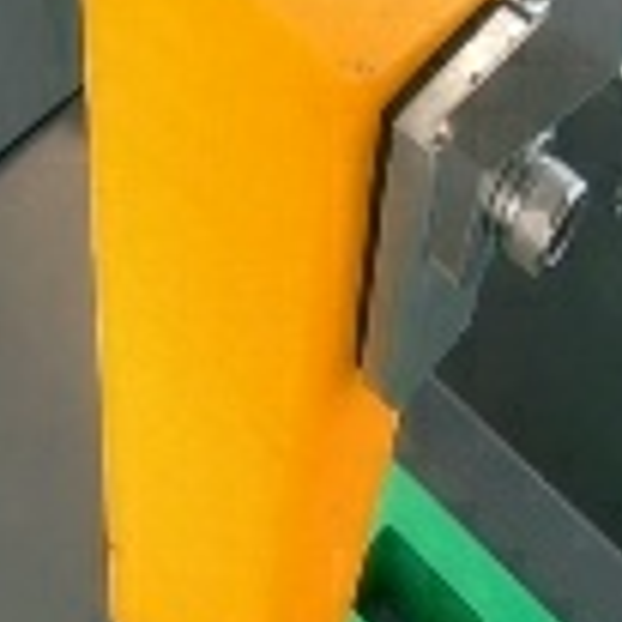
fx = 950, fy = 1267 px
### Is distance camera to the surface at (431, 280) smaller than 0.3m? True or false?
True.

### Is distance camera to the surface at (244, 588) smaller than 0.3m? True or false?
True.

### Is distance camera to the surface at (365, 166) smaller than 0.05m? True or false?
False.

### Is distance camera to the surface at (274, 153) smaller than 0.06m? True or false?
False.

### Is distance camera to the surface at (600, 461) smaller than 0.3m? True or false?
False.

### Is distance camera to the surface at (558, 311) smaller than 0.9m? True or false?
True.

